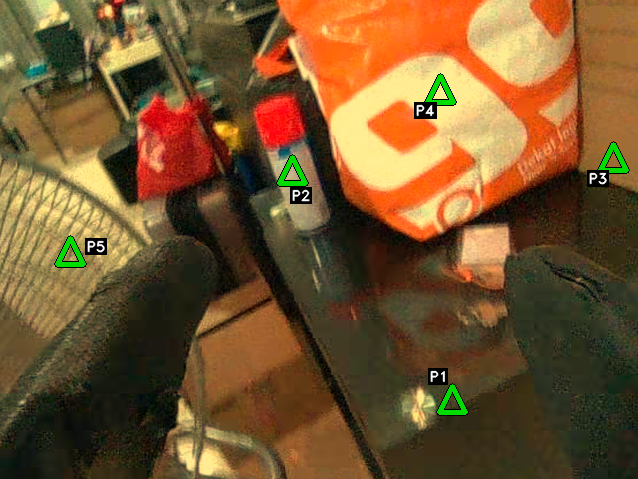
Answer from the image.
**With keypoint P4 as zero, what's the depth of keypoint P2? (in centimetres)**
13.1 cm

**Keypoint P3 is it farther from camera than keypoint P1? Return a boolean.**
true

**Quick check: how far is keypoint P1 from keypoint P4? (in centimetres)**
31.0 cm

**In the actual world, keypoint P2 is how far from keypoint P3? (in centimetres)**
39.1 cm

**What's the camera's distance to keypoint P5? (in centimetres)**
38.1 cm

